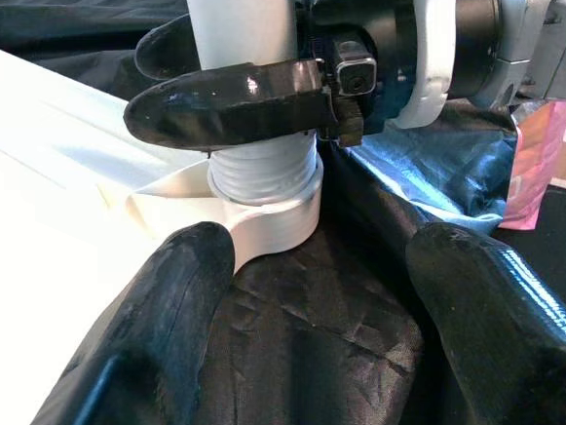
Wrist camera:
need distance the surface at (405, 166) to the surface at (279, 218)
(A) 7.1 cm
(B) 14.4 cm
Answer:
(A)
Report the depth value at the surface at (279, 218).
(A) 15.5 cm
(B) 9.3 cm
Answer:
(A)
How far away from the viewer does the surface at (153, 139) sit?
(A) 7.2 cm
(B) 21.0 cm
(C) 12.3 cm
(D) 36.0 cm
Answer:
(C)
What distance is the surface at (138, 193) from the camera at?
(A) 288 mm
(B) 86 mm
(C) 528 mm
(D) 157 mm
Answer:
(D)
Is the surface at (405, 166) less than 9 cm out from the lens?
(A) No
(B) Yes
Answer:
(A)
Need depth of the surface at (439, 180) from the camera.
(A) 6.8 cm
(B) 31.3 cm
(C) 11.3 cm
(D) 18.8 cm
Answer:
(D)
